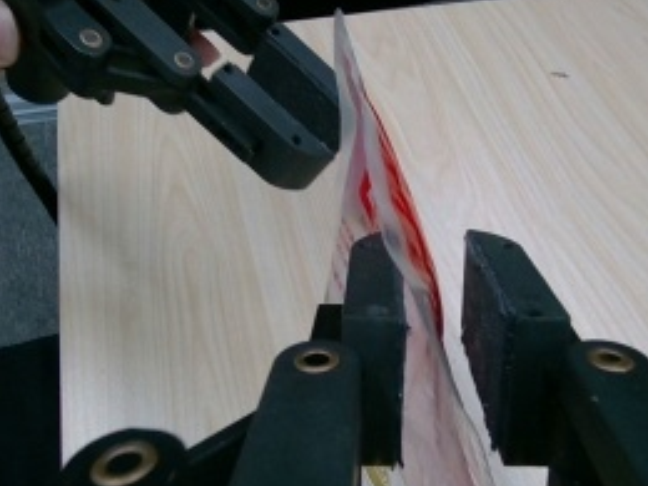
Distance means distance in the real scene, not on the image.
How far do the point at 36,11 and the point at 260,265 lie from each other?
200 millimetres

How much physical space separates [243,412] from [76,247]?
144mm

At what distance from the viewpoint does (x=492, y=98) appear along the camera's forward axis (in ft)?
1.344

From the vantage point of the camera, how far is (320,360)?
7.3cm

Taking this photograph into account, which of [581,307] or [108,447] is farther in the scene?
[581,307]

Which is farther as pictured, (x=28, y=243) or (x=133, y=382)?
(x=28, y=243)

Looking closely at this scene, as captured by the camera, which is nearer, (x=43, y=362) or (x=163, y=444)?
(x=163, y=444)

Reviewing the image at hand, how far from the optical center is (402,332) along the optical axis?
77 mm

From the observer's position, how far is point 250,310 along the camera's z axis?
0.311m

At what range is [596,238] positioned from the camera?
0.337 meters

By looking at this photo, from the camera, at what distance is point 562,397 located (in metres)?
0.069

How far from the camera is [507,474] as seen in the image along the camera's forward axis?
10.21 inches

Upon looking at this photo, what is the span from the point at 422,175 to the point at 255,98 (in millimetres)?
229

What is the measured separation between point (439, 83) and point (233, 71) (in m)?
0.299

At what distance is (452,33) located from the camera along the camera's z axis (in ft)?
1.487

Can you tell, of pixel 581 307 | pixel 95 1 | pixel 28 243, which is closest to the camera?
pixel 95 1

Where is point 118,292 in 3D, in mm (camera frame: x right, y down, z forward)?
(-114, 28, 318)

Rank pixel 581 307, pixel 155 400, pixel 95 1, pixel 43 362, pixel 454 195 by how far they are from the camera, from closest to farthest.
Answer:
pixel 95 1, pixel 155 400, pixel 581 307, pixel 454 195, pixel 43 362

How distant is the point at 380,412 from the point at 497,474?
217 mm

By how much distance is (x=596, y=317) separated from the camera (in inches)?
12.05

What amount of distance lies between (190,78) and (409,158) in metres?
0.245

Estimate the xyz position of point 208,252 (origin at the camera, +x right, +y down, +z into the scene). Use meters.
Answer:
(-0.067, 0.006, 0.332)

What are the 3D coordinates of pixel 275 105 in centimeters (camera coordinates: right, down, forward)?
(-1.3, -3.9, 15.5)
